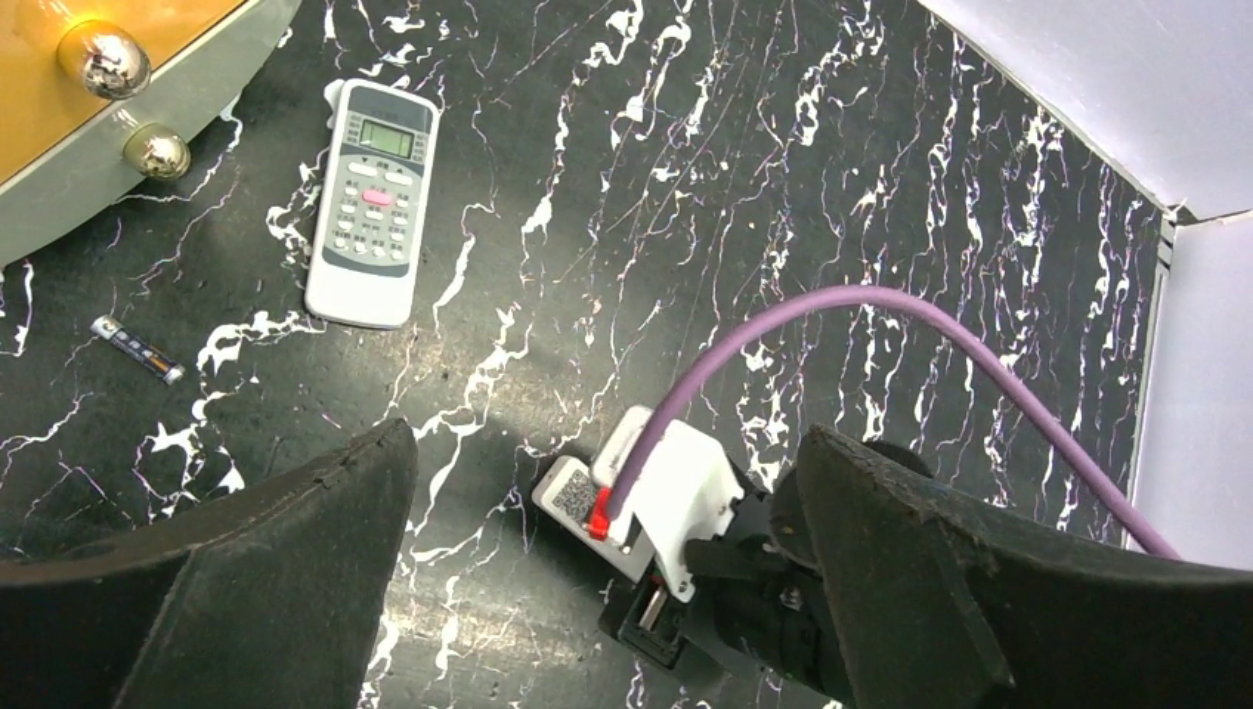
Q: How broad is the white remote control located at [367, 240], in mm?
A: ~52 millimetres.
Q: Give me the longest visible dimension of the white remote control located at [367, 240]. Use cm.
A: ~13.4 centimetres.
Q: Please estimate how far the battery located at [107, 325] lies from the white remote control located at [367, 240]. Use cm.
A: ~12.7 centimetres.
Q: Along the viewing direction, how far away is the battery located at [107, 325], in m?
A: ~0.303 metres.
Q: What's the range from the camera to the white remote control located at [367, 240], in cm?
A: ~34.4 centimetres.
